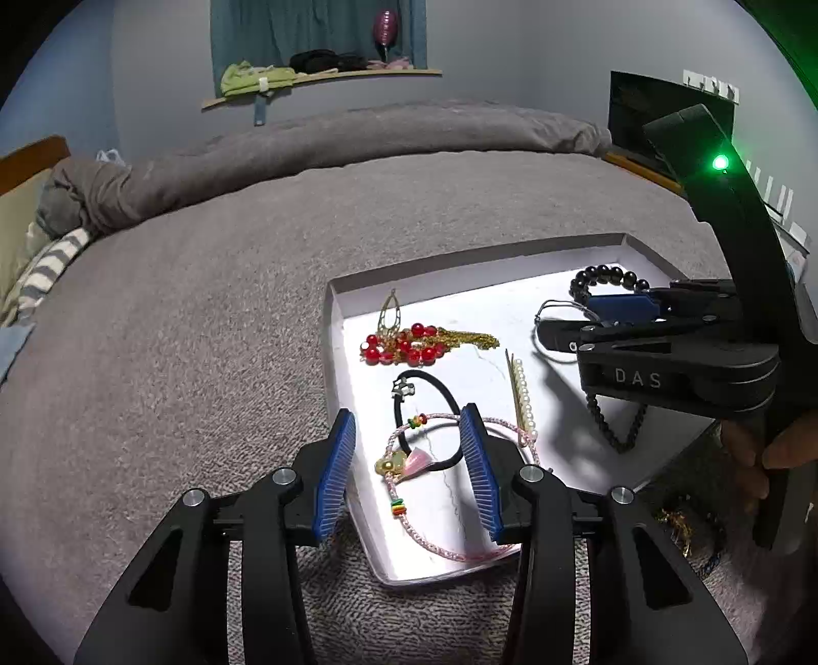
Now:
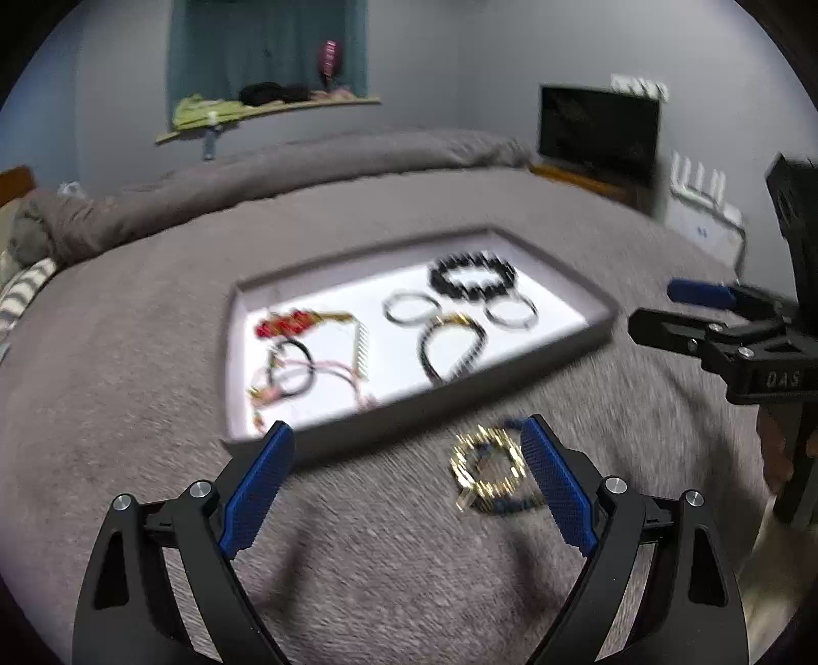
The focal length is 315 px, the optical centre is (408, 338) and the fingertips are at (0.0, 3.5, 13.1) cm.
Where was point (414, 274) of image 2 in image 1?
[552, 287]
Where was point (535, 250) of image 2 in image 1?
[668, 267]
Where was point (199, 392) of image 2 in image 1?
[286, 442]
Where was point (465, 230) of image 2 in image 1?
[603, 238]
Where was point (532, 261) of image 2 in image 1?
[666, 279]
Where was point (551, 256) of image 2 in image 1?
[683, 275]
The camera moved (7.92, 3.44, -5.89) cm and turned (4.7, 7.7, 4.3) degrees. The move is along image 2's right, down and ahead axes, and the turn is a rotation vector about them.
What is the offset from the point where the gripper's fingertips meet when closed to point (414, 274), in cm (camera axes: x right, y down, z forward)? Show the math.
Match in image 1: (552, 287)
Lens distortion: too large to triangulate
Depth ≈ 32.3 cm
Right of the camera = (x − centre x) × depth ÷ focal length = (414 − 408) × 32.3 ÷ 315 = 0.6 cm
Down from the camera = (y − centre y) × depth ÷ focal length = (274 − 338) × 32.3 ÷ 315 = -6.6 cm
Offset = (right, down, depth) − fingertips = (0.6, -6.6, 32.3) − (0.0, 3.5, 13.1) = (0.6, -10.1, 19.2) cm
Would the fingertips close on that exact spot? no
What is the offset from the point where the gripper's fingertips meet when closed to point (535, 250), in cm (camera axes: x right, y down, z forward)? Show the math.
Match in image 1: (668, 267)
Lens distortion: too large to triangulate
Depth ≈ 29.6 cm
Right of the camera ≈ 13.0 cm
Down from the camera ≈ -9.0 cm
Offset = (right, down, depth) − fingertips = (13.0, -9.0, 29.6) − (0.0, 3.5, 13.1) = (13.0, -12.5, 16.5) cm
Would the fingertips close on that exact spot? no
